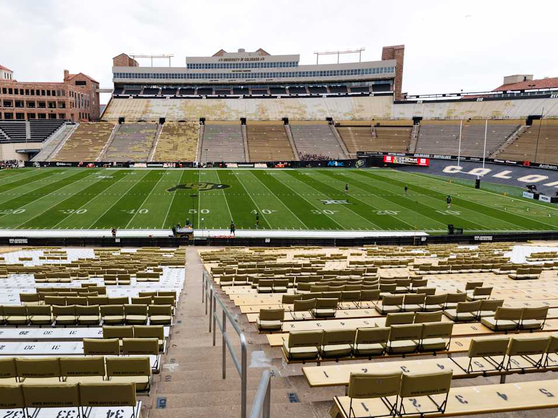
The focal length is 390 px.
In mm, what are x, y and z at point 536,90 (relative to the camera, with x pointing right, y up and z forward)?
(48732, 24286, 85389)

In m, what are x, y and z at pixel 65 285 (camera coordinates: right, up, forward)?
(-7.01, -2.50, 12.06)

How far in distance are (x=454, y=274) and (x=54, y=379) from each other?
15.4 meters

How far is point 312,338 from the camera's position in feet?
23.0

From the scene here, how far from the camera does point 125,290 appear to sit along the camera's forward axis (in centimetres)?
1194

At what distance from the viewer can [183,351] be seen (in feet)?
26.2

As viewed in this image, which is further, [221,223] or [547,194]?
[547,194]

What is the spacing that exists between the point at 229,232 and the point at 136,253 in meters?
9.80

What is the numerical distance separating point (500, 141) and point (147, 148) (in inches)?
2308

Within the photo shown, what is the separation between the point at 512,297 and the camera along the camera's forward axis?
40.6 ft

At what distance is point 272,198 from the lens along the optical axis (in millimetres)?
42517

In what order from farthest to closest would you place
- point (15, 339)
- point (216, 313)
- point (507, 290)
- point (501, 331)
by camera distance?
point (507, 290) > point (216, 313) > point (501, 331) > point (15, 339)

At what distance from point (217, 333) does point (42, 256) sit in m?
16.4

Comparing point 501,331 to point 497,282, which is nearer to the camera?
point 501,331

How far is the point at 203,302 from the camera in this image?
1195 cm

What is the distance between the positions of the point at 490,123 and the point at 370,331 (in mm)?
78843

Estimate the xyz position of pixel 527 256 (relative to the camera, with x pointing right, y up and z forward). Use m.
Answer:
(11.88, -2.04, 22.94)

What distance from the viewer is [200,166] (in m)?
62.1

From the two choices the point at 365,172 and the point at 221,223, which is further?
the point at 365,172

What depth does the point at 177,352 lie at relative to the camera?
791 centimetres

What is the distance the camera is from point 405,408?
5.45 m

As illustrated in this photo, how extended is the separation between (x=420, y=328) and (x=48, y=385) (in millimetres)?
5938

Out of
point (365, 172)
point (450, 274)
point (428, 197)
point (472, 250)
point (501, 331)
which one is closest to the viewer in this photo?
point (501, 331)
